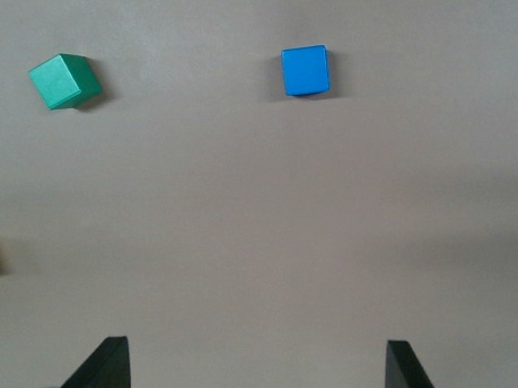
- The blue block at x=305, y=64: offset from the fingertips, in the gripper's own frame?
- 2.9 cm to the right, 16.1 cm up and 33.7 cm forward
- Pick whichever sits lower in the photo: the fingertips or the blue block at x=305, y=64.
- the fingertips
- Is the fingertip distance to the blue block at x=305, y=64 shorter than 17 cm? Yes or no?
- no
